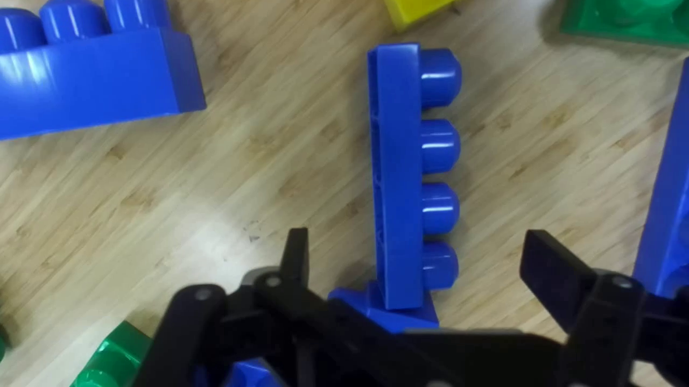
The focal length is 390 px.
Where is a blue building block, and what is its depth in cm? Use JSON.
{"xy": [415, 74], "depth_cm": 16.0}
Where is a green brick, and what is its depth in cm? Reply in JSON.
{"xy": [635, 20], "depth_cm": 15.1}
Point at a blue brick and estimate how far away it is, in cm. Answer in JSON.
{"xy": [661, 269], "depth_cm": 19.0}
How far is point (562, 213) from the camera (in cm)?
20.5
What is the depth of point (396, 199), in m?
0.174
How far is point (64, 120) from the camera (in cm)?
17.9
